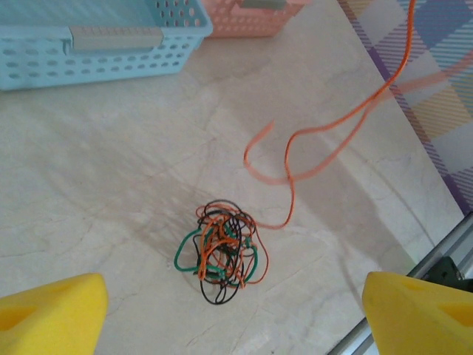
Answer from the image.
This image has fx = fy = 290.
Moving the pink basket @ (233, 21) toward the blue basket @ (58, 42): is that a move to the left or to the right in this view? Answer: Left.
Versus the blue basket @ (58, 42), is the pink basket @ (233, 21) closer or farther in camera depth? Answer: Farther.
